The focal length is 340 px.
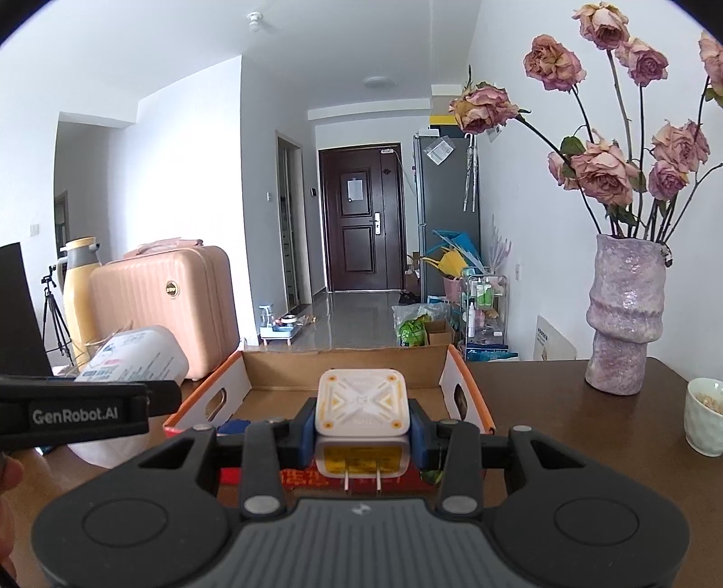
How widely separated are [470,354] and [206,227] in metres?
2.412

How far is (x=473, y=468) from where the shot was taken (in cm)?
6.9

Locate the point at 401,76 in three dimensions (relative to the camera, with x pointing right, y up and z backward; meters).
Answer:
(0.436, 2.790, -2.981)

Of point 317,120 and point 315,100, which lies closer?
point 315,100

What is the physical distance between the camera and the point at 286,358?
508 mm

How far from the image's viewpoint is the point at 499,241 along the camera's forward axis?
2091mm

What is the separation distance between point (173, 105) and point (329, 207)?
2.706 metres

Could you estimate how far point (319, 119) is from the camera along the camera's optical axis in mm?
4026

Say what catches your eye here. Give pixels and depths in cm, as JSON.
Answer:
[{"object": "vase", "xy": [626, 317], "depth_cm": 37.3}, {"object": "white charger plug", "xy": [362, 403], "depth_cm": 12.8}]

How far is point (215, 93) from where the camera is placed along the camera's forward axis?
2282mm

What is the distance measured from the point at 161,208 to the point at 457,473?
348.3 cm

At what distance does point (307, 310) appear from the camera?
401.7 cm

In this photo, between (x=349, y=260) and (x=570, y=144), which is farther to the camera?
(x=349, y=260)

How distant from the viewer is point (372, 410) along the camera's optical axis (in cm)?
12.6

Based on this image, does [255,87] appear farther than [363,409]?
Yes

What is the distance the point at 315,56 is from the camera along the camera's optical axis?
2434mm

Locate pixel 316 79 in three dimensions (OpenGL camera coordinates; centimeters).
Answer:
(-52.3, 275.9, -299.8)

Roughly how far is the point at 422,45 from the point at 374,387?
336.9 centimetres
